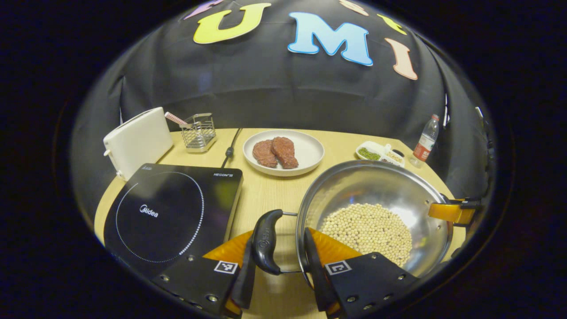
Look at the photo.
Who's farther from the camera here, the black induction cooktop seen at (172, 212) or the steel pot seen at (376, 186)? The steel pot.
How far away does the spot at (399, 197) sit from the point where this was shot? 8.2 inches.
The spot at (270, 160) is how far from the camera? 13.0 inches.
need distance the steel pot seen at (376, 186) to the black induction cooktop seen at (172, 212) 14.0 inches.
